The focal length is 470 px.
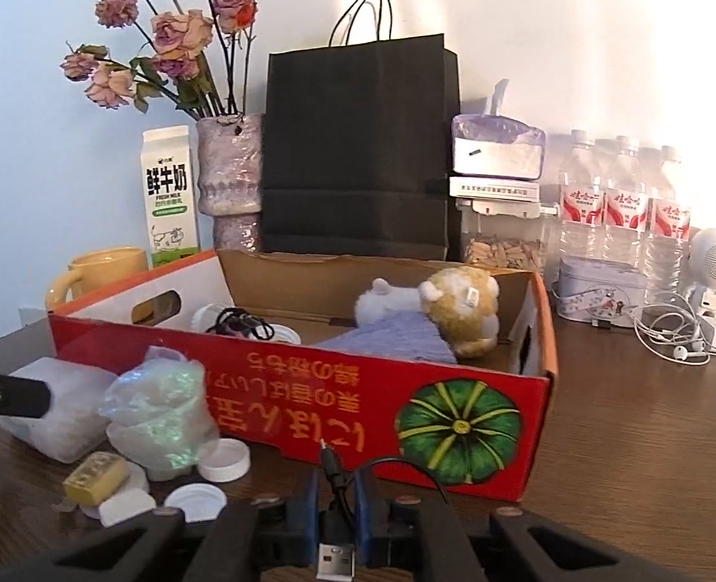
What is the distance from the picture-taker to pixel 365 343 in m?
0.30

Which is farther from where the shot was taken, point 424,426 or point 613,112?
point 613,112

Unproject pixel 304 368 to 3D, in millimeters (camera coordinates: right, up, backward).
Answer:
(-26, -37, -221)

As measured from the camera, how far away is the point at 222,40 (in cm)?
54.5

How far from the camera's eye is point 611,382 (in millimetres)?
341

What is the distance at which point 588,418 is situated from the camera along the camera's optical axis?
28.8cm

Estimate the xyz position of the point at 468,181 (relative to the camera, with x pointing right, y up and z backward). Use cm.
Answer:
(11.9, 12.0, -48.7)

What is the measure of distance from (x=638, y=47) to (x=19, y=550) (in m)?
0.80

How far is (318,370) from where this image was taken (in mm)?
219

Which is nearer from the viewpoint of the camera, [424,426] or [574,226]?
[424,426]

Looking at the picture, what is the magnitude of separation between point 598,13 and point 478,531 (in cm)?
69.3

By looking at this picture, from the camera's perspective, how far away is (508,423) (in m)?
0.20

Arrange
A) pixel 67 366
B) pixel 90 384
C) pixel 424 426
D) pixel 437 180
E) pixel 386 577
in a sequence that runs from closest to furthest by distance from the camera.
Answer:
pixel 386 577 < pixel 424 426 < pixel 90 384 < pixel 67 366 < pixel 437 180

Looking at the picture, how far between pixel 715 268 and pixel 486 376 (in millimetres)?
499

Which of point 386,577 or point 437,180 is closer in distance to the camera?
point 386,577

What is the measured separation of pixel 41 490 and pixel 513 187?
1.598ft

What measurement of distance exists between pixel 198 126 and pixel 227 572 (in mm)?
673

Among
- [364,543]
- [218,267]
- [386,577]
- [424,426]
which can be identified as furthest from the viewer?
[218,267]

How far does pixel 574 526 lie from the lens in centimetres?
18.9

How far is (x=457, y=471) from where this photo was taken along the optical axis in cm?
21.1

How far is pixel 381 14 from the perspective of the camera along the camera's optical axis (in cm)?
61.3

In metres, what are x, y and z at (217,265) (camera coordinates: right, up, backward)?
(-0.149, 0.030, -0.486)

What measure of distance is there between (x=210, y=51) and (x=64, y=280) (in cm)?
43.4
